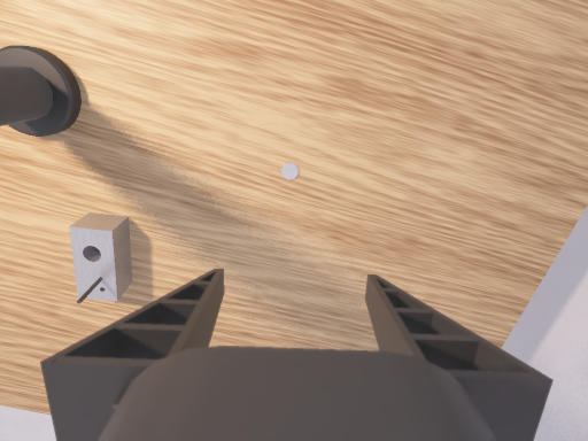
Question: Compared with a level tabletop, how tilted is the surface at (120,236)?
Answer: 90 deg.

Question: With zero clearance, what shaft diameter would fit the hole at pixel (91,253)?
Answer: 20 mm.

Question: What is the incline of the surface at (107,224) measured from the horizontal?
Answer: 89 deg.

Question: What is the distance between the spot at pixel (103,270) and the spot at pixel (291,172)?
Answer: 246 mm.

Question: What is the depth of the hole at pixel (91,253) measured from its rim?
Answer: 21 mm.

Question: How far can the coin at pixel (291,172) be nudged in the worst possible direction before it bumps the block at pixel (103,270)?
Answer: 196 mm.

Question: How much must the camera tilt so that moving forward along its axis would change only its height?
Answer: 22 deg.

